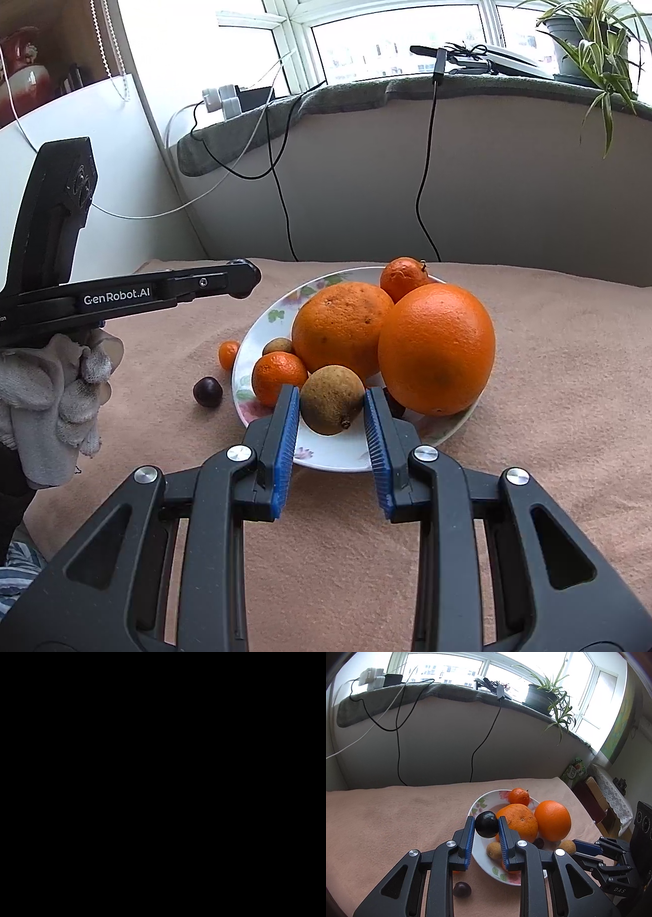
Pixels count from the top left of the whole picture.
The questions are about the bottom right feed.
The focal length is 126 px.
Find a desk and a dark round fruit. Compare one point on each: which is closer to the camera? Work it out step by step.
Desk: at (387, 819), depth ≈ 15.7 cm
Dark round fruit: at (487, 824), depth ≈ 11.1 cm
Depths: 11.1 < 15.7
Closer to the camera: dark round fruit
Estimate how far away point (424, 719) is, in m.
0.252
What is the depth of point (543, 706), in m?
0.398
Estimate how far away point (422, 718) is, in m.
0.248
